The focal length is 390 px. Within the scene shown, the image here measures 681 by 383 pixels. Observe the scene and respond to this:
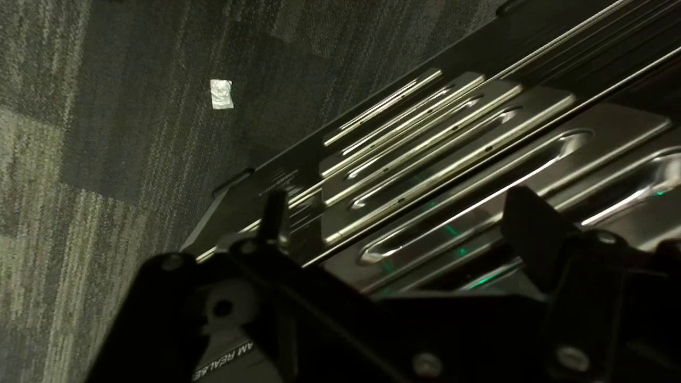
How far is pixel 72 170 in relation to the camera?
993mm

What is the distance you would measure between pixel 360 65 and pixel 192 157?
47.5 cm

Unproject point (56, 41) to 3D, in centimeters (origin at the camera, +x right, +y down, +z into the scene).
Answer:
(-66.3, -35.5, 91.0)

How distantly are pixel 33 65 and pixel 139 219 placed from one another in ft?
1.425

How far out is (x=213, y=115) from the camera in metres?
0.955

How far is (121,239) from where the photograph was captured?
41.01 inches

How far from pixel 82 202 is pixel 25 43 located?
15.42 inches

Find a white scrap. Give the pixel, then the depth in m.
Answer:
(222, 94), 0.941 m

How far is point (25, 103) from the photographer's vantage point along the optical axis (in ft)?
3.113

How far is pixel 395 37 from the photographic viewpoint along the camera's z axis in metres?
0.908

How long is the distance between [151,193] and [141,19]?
41.7 cm

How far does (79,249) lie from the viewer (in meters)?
1.051

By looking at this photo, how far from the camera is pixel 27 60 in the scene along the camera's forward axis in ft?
3.022

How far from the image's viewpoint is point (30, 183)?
100.4 cm

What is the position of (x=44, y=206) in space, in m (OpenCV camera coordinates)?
(-0.774, 0.033, 1.020)
